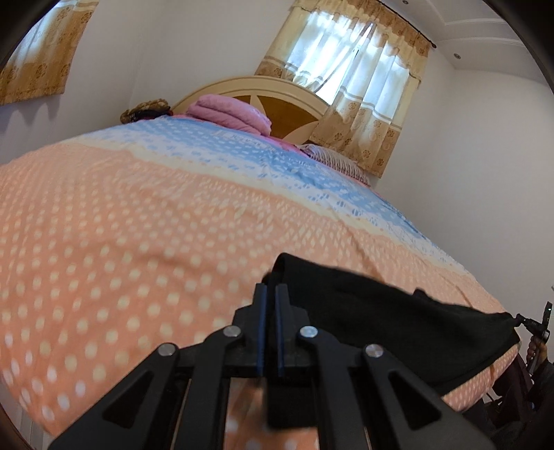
Find the depth of the spot at column 400, row 172. Measure in cm.
approx. 190.6 cm

What's the camera's distance to the spot at column 125, row 218? Measure in cm.
approx. 18.5 cm

Work out whether the spot at column 170, row 189 or the spot at column 404, row 230 is the more distant one.
the spot at column 404, row 230

What depth does the camera see the spot at column 426, row 123 at? Measure in cm.
approx. 160.0 cm

Along the viewing direction, how far away is the spot at column 376, row 86? Measure in cm.
approx. 139.8 cm

Taking depth into account, what's the distance between the spot at column 170, row 189 and the spot at column 376, row 86? Measure in cm.
approx. 205.4 cm

